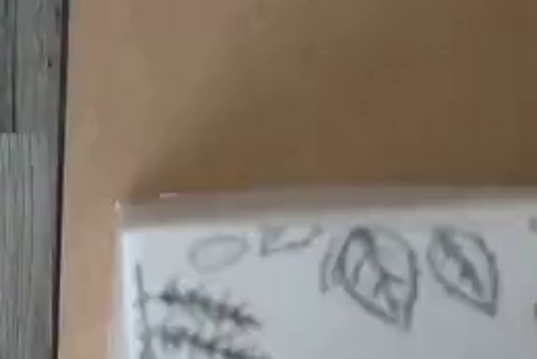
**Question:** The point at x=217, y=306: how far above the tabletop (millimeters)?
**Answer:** ~182 mm

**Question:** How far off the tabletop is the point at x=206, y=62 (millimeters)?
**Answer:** ~0 mm

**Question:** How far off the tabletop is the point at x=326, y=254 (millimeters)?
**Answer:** ~183 mm

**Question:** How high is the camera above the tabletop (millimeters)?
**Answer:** ~297 mm

